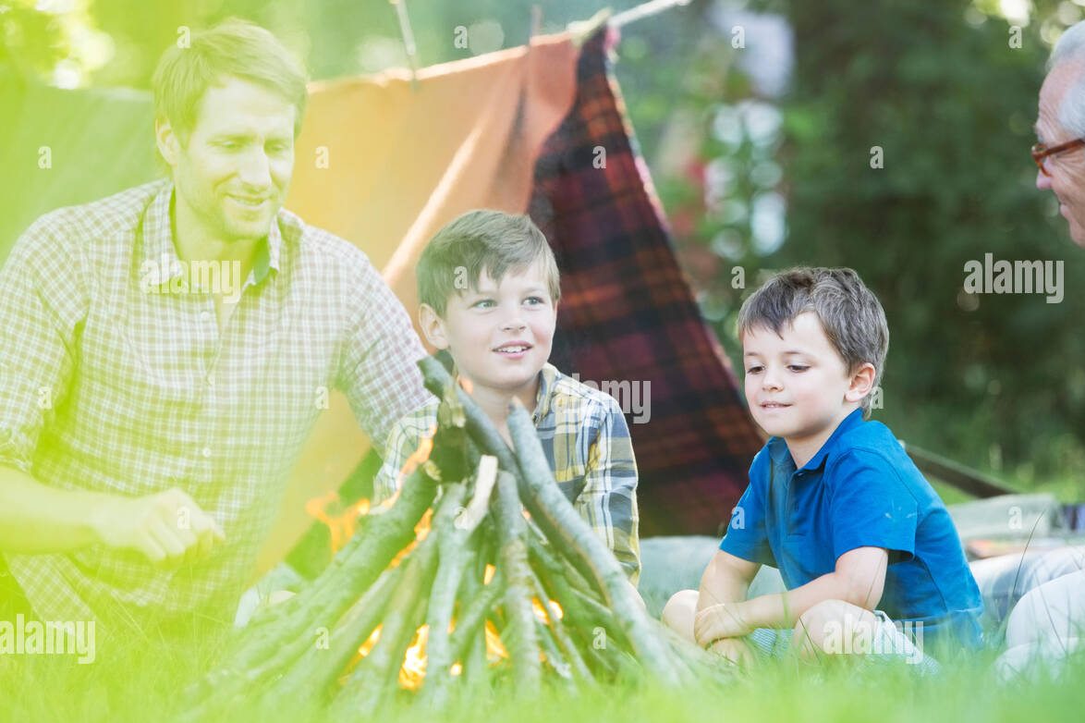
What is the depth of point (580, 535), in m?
3.909
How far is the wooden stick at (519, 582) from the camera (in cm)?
388.5
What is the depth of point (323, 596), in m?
3.912
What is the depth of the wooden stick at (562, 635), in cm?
388.4
